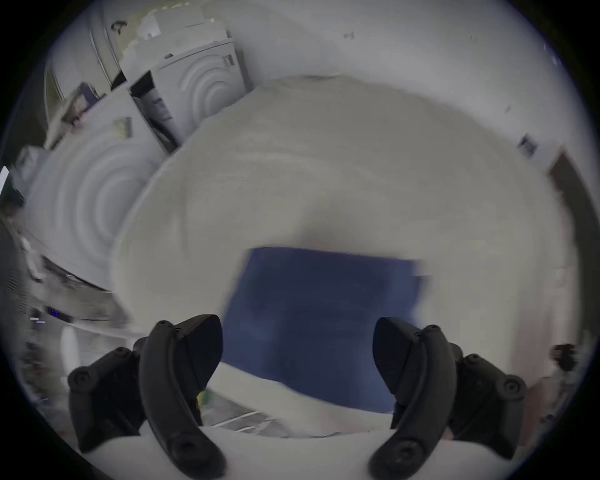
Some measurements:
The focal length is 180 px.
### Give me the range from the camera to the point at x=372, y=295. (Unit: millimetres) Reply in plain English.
The camera is separated from the point at x=372, y=295 by 206mm.

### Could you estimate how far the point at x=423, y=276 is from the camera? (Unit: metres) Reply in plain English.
Measured from the camera, the point at x=423, y=276 is 0.211m away.

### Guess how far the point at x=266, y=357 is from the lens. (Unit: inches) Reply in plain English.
The range from the camera to the point at x=266, y=357 is 7.2in.

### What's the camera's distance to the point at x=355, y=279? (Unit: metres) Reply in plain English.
Looking through the camera, the point at x=355, y=279 is about 0.218m away.

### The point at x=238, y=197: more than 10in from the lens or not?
yes

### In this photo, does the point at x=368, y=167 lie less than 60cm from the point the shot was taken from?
yes

